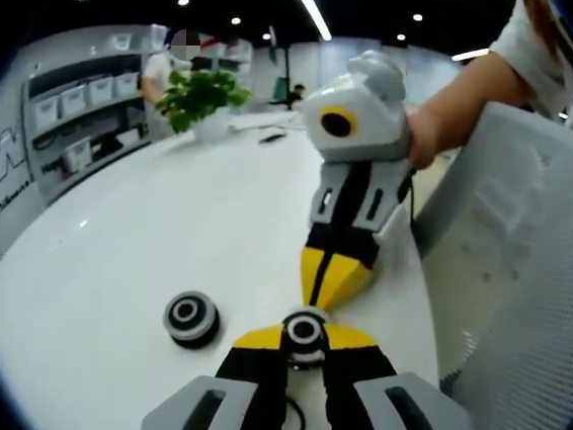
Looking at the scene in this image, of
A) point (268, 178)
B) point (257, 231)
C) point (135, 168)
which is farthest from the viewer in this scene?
point (135, 168)

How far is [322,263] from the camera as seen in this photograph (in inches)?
6.01

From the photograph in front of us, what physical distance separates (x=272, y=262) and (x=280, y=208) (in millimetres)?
99

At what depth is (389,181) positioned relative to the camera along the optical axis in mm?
140

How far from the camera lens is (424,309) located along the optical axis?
135 mm

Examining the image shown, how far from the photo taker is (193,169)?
47.4cm

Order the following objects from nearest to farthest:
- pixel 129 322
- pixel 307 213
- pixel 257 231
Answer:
pixel 129 322 < pixel 257 231 < pixel 307 213

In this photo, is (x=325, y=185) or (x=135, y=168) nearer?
(x=325, y=185)

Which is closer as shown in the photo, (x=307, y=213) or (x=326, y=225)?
(x=326, y=225)

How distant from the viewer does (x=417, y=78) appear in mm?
3569

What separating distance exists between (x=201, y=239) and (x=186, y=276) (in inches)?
2.31

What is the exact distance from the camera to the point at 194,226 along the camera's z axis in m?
0.259

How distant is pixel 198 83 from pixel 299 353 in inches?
31.80

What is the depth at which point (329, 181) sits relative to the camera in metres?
0.178

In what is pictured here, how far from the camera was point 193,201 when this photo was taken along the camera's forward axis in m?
0.320

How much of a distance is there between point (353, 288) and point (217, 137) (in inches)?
30.55

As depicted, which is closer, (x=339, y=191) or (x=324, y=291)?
(x=324, y=291)

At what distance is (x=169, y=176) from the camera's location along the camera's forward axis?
45.4 cm

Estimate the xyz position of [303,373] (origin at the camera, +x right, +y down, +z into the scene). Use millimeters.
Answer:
(9, 99, 107)

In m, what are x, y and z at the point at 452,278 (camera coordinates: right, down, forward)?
(0.168, 0.063, 0.165)

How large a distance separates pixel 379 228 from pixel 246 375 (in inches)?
4.70

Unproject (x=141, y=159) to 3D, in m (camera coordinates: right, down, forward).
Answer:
(-0.609, -0.240, 0.732)

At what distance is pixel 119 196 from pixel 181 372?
1.496 ft
